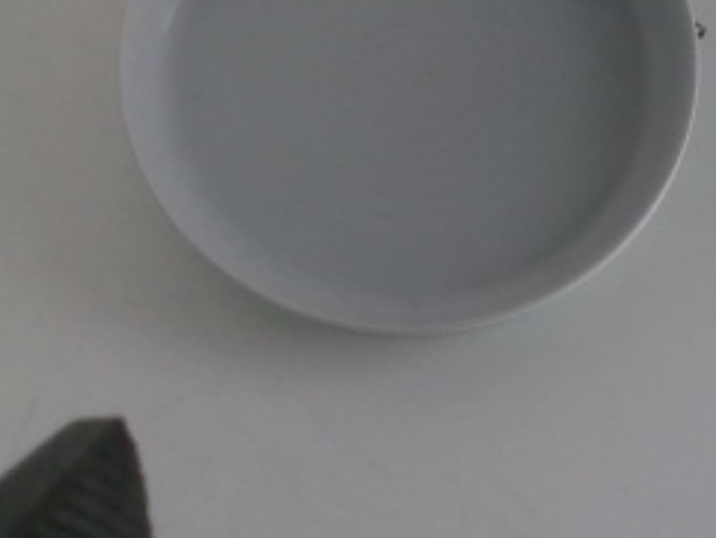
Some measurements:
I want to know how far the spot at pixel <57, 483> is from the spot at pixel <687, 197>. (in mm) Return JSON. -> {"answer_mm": 346}
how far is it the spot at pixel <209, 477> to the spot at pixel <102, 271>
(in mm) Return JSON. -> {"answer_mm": 85}
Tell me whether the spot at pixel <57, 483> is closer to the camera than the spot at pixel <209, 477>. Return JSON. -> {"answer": true}
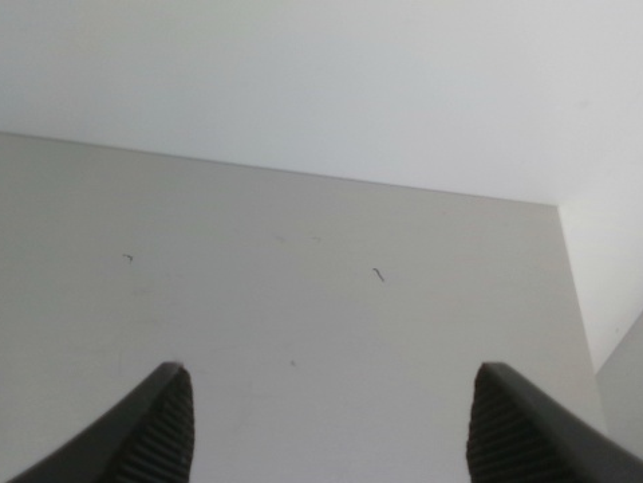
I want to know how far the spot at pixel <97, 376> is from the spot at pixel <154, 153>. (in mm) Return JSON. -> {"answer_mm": 249}
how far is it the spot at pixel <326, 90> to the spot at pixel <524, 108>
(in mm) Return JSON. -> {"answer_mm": 170}
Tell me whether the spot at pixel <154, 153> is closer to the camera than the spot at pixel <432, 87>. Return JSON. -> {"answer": false}
